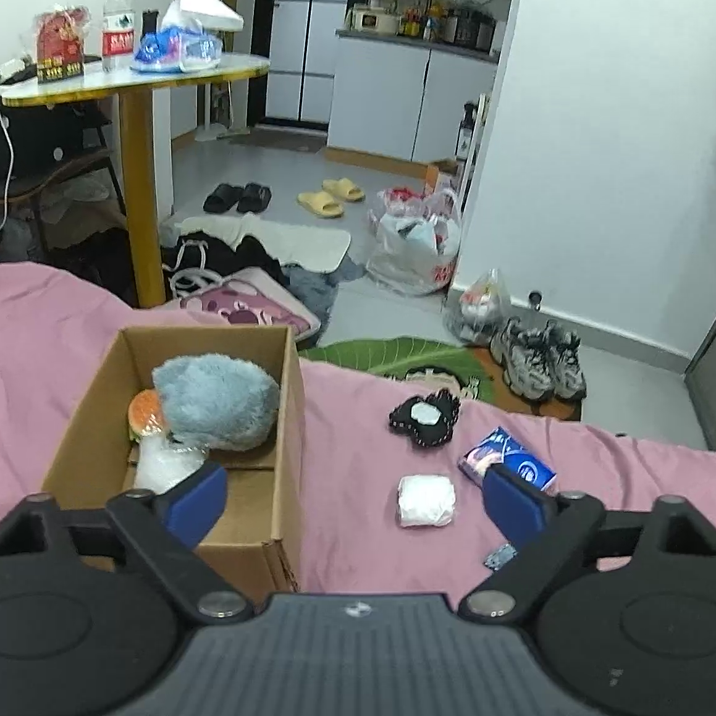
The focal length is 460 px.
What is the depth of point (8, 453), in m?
0.34
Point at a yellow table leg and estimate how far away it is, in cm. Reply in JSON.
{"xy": [134, 102], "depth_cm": 74.8}
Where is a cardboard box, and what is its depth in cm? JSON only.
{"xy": [254, 545], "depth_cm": 21.2}
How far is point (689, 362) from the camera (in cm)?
129.8
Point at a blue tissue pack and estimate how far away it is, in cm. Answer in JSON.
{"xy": [498, 448], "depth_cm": 38.9}
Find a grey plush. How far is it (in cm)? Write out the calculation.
Location: (216, 400)
Endpoints: (211, 448), (218, 354)
Apparent span = √((218 - 211)² + (448 - 354)²) = 94 px
True span ≈ 7.2 cm
Distance from the camera = focal length · true span / apparent span = 460 · 7.2 / 94 = 35.2 cm
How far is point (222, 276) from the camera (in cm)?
125.1
